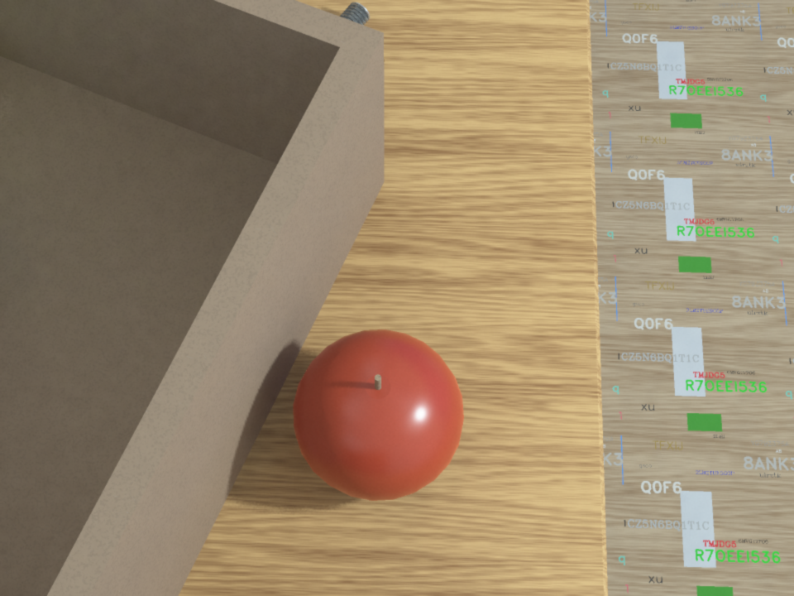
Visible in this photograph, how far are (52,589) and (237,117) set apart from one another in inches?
9.90

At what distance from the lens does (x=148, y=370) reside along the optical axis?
63.8 centimetres

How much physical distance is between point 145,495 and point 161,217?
20.1 centimetres

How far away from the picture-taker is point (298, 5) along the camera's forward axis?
576 millimetres

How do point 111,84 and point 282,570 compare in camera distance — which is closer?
point 282,570

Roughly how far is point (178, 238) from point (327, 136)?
138mm

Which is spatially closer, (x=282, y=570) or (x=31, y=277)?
(x=282, y=570)

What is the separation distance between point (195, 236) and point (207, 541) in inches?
5.53

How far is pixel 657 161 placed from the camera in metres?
1.674

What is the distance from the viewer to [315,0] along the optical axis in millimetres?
721

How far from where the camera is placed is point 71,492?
61.6 cm

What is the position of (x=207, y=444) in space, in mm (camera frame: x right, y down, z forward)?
(-71, 55, 552)

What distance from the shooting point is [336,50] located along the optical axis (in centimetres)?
57.2

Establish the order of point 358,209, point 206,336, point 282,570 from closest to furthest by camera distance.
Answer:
point 206,336 → point 282,570 → point 358,209

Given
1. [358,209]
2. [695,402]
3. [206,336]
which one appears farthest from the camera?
[695,402]

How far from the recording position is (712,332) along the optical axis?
5.210ft

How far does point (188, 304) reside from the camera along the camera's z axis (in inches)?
25.64

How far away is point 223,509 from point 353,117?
6.83 inches

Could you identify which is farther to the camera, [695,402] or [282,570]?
[695,402]

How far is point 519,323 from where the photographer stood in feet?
2.138

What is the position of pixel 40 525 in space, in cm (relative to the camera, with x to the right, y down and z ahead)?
(-14.8, 9.4, 61.0)

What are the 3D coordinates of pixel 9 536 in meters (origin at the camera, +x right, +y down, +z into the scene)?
(-0.160, 0.099, 0.608)

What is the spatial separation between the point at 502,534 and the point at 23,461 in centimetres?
20.4
